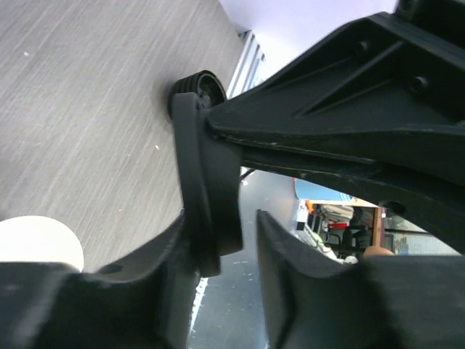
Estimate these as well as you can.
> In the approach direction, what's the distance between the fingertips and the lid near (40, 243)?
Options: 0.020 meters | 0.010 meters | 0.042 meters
0.020 meters
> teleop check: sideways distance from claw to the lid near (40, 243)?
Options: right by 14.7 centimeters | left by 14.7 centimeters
left by 14.7 centimeters
